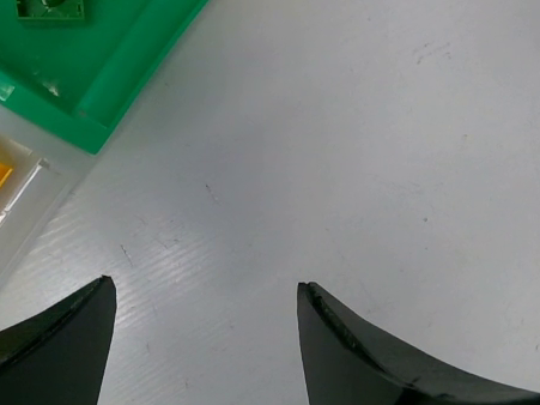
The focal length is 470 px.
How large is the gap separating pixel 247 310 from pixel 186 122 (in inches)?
5.17

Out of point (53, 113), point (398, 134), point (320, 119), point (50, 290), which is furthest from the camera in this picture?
point (398, 134)

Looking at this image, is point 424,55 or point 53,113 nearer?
point 53,113

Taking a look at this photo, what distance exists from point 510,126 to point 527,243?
9.7 cm

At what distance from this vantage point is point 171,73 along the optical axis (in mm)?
269

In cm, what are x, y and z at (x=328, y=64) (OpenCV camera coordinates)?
(3.6, -8.5, 30.1)

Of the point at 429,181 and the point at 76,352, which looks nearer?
the point at 76,352

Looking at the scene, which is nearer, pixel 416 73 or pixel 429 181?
pixel 416 73

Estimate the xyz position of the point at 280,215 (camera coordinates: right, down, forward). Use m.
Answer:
(0.006, 0.009, 0.310)

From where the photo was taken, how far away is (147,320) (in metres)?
0.292

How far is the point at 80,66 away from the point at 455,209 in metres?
0.273

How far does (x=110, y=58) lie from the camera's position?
0.215 metres

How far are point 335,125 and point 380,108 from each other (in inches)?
1.31

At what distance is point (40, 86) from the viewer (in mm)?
241

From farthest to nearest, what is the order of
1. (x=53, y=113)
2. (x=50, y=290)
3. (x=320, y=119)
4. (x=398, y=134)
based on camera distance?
(x=398, y=134) → (x=320, y=119) → (x=50, y=290) → (x=53, y=113)

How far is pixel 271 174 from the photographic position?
30.2cm

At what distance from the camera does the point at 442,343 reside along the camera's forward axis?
0.381m

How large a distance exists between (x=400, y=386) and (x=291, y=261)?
0.251 meters

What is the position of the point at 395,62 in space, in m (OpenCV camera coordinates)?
(0.080, -0.089, 0.317)

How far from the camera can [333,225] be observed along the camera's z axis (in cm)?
32.5

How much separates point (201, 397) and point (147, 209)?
140 mm

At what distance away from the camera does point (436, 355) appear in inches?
15.05

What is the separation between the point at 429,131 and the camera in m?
0.336
